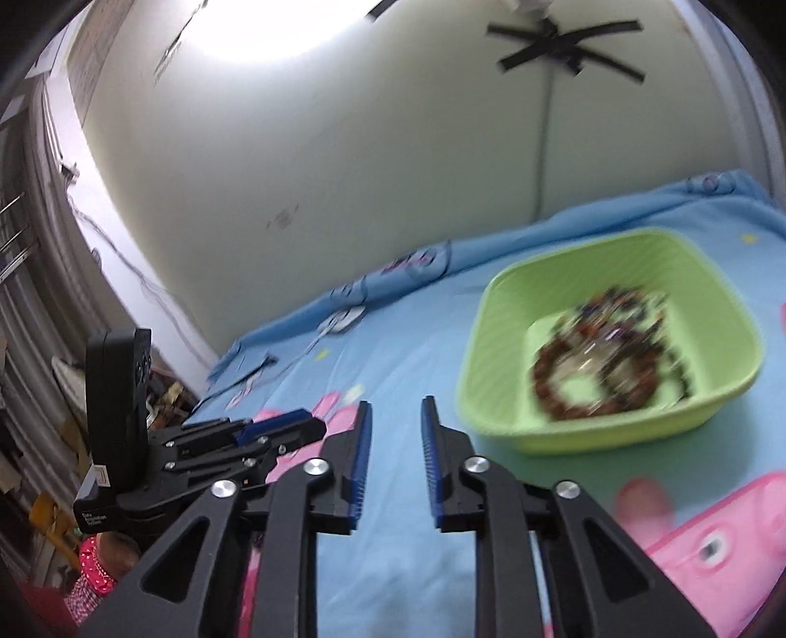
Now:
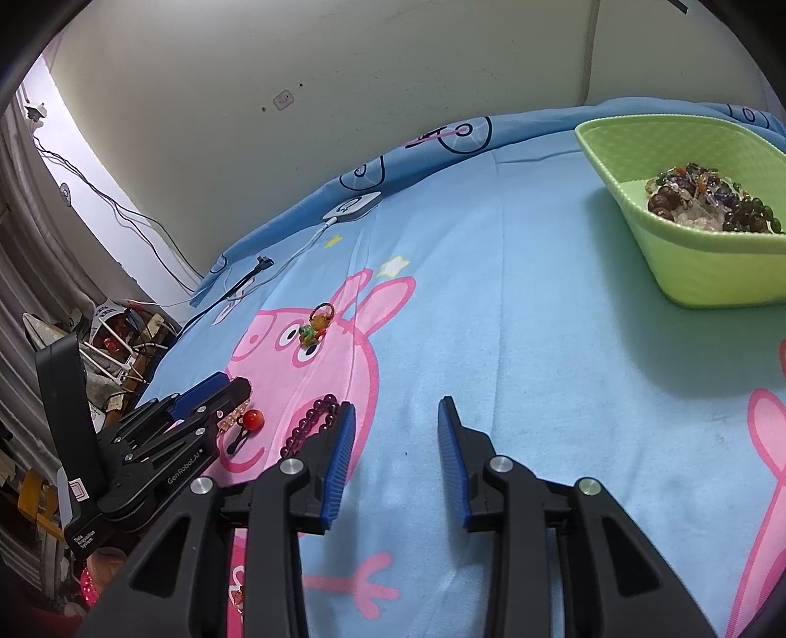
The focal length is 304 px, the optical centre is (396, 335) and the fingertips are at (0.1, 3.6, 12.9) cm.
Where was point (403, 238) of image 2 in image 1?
[366, 366]
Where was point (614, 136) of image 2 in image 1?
[531, 278]
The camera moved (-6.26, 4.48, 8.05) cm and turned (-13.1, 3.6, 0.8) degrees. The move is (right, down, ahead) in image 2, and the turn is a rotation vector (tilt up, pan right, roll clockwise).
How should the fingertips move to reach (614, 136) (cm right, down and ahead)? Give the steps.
In image 1: (531, 278)
Lens distortion: too large to triangulate
Depth by eye ≈ 14.2 cm
Right of the camera ≈ 16.1 cm
Down from the camera ≈ -14.7 cm
Offset = (right, down, depth) - fingertips = (16.1, -14.7, 14.2) - (0.1, 3.6, 12.9) = (16.0, -18.3, 1.3) cm
Would the fingertips close on that exact spot? no
